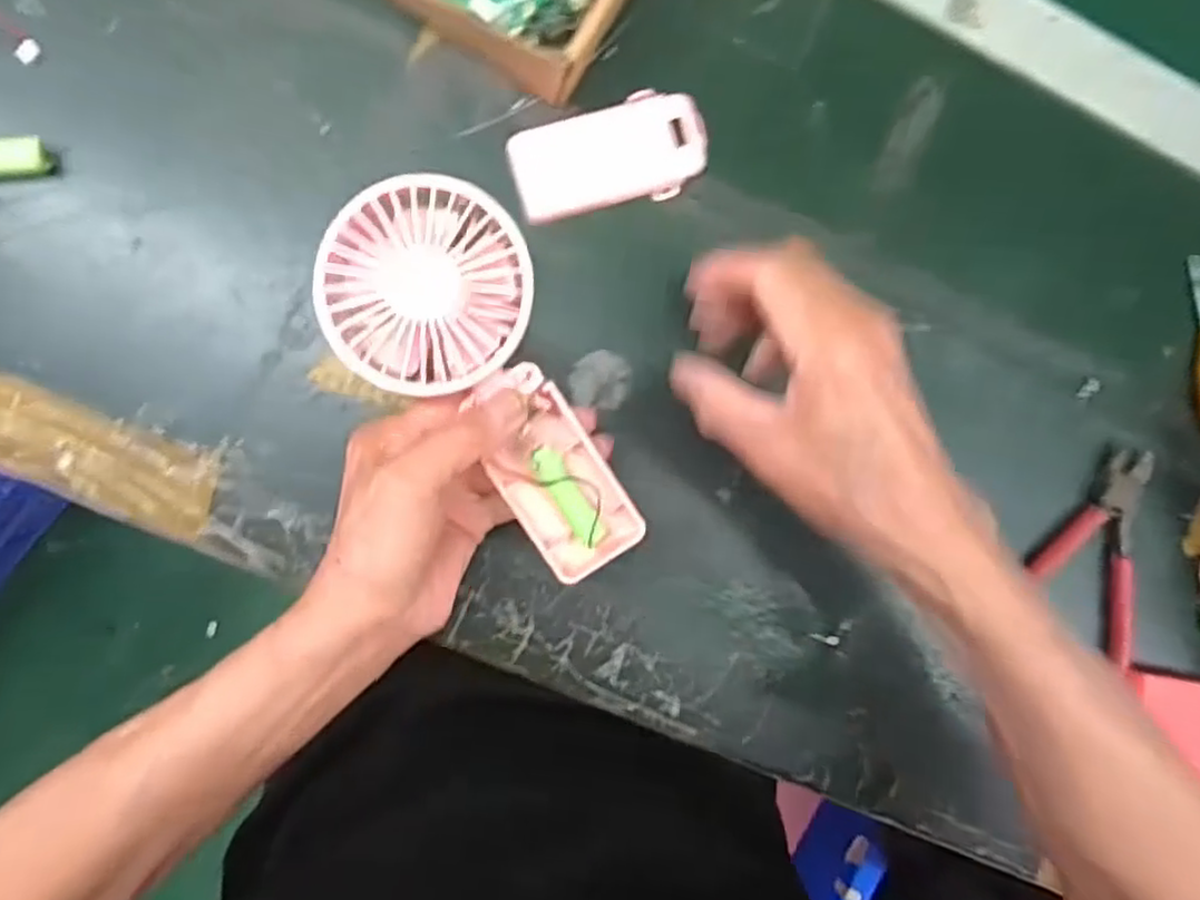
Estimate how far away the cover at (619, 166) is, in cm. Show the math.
Edge pixels: (516, 189), (706, 129)
Actual size ~ 10.1 cm
Size in the image = sqrt((706 - 516)**2 + (189 - 129)**2) = 199 px
Focal length ~ 760 px
Distance = focal length * actual size / size in the image = 760 * 10.1 / 199 = 38.6 cm
